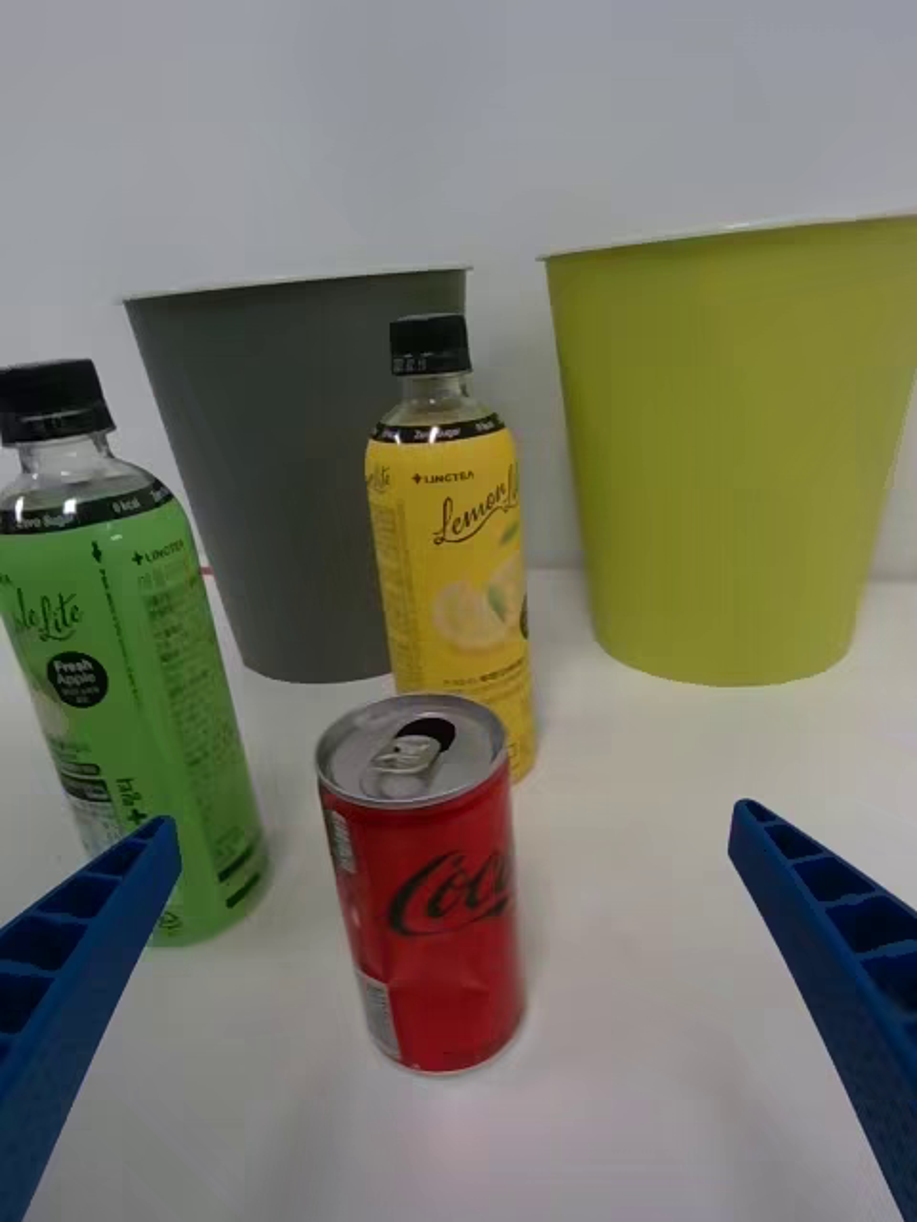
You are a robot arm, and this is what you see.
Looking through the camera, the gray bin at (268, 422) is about 39 cm away.
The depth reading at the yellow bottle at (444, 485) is 29 cm.
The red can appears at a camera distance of 18 cm.
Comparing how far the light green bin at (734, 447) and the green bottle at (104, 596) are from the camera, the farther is the light green bin.
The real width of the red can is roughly 5 cm.
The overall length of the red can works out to 11 cm.
